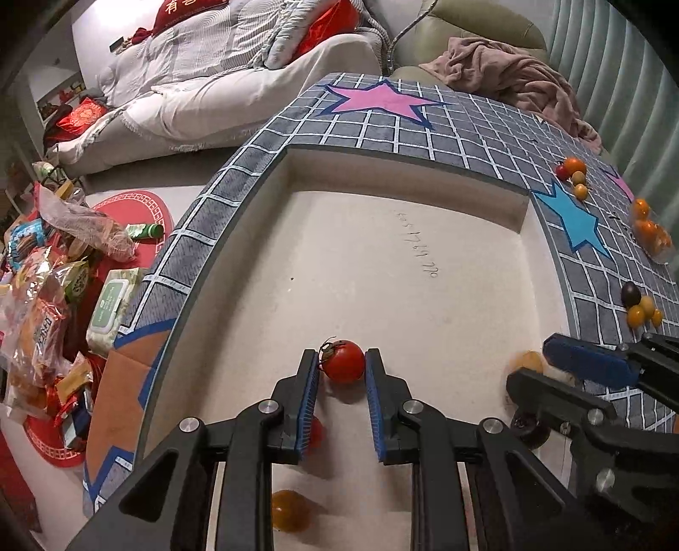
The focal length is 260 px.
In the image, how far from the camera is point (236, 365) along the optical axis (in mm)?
129

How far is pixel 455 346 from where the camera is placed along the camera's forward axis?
0.14m

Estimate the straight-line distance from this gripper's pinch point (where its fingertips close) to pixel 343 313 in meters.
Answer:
0.03

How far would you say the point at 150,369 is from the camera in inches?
4.88

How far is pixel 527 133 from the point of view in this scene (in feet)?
1.06

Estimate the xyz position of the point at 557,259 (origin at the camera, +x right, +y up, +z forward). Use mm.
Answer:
(145, 20, 131)

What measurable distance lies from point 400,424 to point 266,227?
152 millimetres

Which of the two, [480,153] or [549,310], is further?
[480,153]

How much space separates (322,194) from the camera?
0.20m

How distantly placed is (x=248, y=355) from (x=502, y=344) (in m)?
0.15

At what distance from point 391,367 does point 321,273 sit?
0.228 ft

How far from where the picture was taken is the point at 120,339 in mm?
128

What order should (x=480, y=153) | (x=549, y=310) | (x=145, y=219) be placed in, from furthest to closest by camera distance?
(x=145, y=219), (x=480, y=153), (x=549, y=310)

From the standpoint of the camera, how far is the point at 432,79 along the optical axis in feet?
1.96

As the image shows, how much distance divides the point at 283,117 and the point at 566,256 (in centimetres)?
36.0

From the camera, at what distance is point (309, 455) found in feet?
0.35

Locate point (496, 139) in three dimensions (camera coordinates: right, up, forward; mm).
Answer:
(222, 217, 283)

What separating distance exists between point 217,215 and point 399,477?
21.6 cm

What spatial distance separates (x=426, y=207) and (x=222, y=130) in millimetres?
1084

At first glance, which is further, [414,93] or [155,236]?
[155,236]

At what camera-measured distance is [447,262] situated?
16.4 centimetres

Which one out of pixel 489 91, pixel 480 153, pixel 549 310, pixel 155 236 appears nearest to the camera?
pixel 549 310

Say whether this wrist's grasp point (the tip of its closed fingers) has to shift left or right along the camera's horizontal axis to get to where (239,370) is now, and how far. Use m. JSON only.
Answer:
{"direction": "left", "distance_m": 0.055}

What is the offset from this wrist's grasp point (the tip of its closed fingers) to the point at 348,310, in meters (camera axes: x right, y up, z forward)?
(0.004, 0.023, 0.016)

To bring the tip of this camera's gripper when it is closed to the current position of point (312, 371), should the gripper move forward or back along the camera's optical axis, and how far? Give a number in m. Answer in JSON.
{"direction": "back", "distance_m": 0.028}

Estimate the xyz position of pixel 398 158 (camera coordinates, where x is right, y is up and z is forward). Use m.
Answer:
(0.043, 0.101, 0.180)
